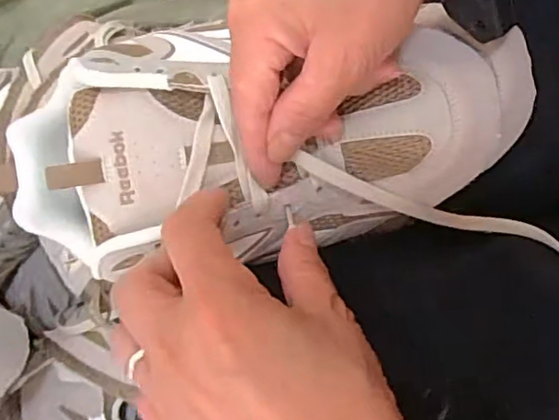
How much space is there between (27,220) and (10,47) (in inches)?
13.85

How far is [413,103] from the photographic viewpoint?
0.868 feet

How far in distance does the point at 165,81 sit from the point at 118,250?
0.081 m

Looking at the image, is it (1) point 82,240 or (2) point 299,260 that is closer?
(2) point 299,260

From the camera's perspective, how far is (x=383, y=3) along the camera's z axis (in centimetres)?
21.7

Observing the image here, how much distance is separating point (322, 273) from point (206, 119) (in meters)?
0.096

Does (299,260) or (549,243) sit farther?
(549,243)

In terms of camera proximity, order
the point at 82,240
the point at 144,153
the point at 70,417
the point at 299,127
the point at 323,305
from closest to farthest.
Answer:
the point at 323,305
the point at 299,127
the point at 144,153
the point at 82,240
the point at 70,417

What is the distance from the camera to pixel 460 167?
0.274m

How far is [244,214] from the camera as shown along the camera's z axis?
0.285m

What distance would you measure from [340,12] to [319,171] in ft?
0.277

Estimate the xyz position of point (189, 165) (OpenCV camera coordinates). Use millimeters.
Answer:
(-40, -22, 280)

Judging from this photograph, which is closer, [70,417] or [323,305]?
[323,305]

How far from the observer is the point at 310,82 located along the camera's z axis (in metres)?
0.242

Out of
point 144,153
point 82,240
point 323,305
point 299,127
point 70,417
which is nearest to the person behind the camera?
point 323,305

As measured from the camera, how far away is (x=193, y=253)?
22.5 cm

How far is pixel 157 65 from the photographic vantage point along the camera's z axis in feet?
0.953

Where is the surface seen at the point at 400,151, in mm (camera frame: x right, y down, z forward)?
(59, -28, 271)

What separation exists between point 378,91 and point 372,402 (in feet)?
0.479

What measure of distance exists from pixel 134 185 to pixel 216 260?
0.080 m

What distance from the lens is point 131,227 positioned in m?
0.286

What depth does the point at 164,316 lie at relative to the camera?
23.2 centimetres

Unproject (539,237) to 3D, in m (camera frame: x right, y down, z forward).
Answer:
(0.137, 0.015, 0.288)
